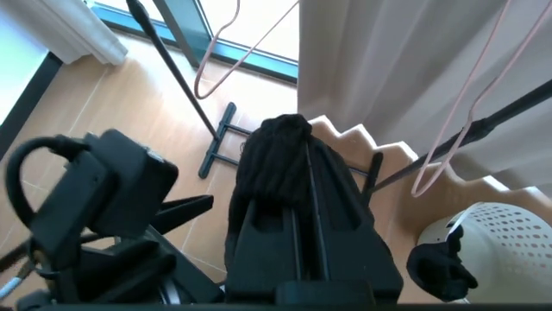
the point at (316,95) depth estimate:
1.1 meters.
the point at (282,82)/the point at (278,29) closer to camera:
The point at (278,29).
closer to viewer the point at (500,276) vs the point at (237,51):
The point at (500,276).
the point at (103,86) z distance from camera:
1.5 meters.
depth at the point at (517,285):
1.0 meters.
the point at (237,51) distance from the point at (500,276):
1.5 meters.
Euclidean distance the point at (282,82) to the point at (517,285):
1.3 meters.
